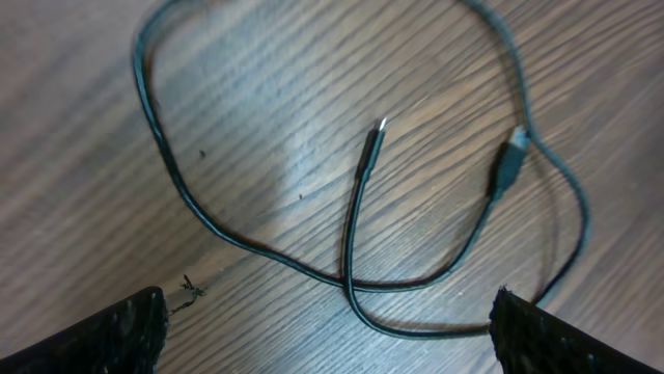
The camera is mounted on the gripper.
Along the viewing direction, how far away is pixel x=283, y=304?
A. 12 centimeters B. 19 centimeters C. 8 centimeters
B
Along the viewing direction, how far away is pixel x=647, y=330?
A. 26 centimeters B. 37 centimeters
A
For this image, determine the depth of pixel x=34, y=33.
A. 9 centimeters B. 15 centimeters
B
